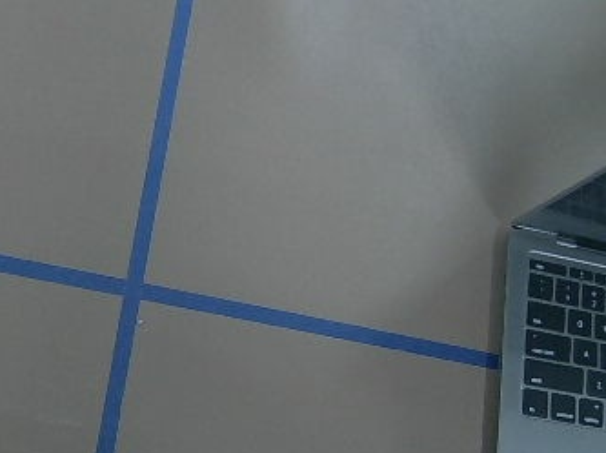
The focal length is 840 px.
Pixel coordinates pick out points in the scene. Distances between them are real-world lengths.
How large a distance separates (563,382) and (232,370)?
0.211 m

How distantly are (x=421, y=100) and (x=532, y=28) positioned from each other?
108 mm

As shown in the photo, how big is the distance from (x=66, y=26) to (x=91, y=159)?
0.086 metres

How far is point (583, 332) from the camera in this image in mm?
561

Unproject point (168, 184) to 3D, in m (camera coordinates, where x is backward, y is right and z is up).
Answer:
(-0.509, -0.081, 0.026)

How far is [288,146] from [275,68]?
5.3cm

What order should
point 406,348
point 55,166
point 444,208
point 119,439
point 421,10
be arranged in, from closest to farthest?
point 119,439
point 55,166
point 406,348
point 444,208
point 421,10

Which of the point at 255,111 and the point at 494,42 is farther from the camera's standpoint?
the point at 494,42

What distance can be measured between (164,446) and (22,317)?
4.28 inches

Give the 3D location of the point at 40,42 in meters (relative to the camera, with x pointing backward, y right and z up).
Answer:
(-0.508, -0.159, 0.112)

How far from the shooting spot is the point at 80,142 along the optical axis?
498mm

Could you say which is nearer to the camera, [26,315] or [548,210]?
[26,315]

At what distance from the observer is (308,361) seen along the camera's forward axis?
0.506 metres

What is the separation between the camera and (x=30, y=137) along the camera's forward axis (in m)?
0.490

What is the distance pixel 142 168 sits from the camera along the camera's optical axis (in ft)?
1.662

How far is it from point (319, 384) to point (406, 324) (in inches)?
2.74

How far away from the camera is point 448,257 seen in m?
0.555

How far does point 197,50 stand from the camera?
54.0 centimetres

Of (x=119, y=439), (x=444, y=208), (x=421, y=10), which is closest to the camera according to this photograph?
(x=119, y=439)

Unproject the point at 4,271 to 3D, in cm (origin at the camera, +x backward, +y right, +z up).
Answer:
(-46.3, -16.9, -2.5)

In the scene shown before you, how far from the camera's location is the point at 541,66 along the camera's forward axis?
2.031ft

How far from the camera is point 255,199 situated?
1.720 feet

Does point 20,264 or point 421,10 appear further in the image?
point 421,10
